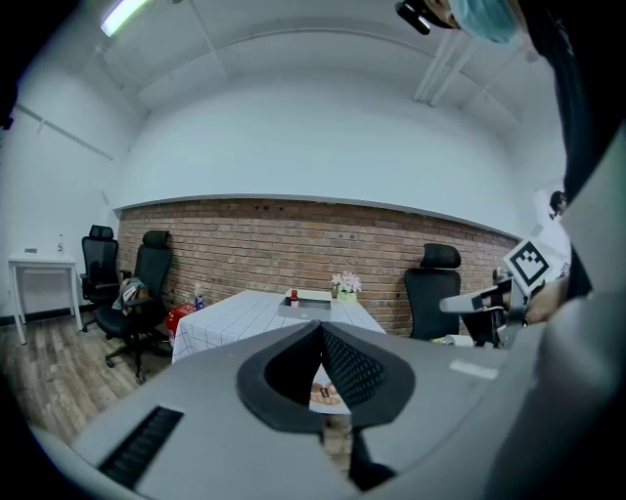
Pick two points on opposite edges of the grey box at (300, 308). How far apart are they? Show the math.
Actual size ≈ 22.9 cm
Edges: (279, 307), (331, 311)
Size in the image = sqrt((331 - 279)^2 + (311 - 307)^2) = 52 px
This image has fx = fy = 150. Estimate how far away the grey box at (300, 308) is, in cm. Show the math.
Depth = focal length * actual size / size in the image = 150 * 22.9 / 52 = 66.1 cm
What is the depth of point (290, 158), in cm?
93.6
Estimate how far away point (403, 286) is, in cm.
100.9
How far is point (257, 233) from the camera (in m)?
1.048
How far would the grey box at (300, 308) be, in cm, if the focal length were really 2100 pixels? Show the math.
Depth = focal length * actual size / size in the image = 2100 * 22.9 / 52 = 924.8 cm
